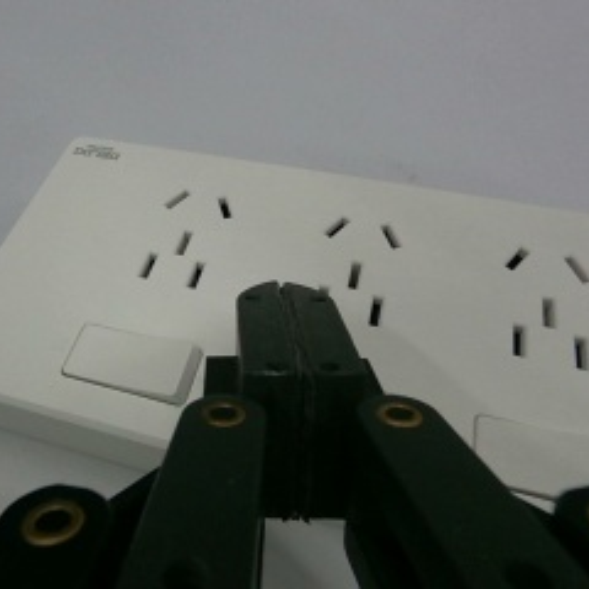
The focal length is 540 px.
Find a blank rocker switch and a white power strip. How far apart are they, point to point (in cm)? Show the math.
Blank rocker switch: at (143, 364), depth ≈ 11.9 cm
White power strip: at (558, 322), depth ≈ 11.8 cm
Offset across the image ≈ 9.3 cm
Depth offset = 11.9 - 11.8 = 0.1 cm
Total distance = √(offset across the image² + depth offset²) = √(9.3² + 0.1²) = 9.3 cm
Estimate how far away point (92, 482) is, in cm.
12.9
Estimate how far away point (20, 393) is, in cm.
11.7
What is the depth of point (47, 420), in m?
0.119
